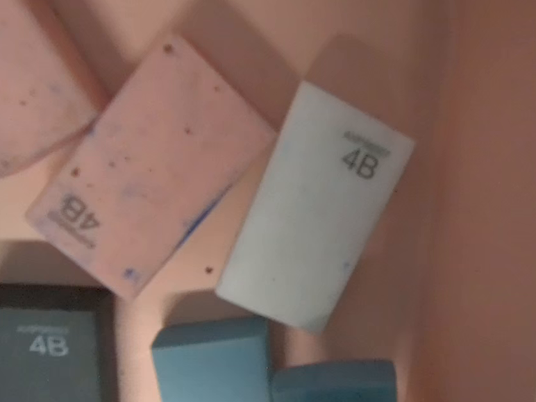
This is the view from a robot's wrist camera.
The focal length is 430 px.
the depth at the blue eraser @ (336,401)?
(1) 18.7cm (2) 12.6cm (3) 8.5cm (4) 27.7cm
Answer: (3)
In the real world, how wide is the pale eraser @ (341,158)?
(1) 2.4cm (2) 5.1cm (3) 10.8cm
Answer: (1)
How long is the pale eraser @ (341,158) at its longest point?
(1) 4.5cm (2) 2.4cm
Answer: (1)
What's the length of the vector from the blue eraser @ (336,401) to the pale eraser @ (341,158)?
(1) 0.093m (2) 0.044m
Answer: (2)
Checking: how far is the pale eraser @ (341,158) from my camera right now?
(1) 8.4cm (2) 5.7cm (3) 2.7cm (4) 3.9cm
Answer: (1)
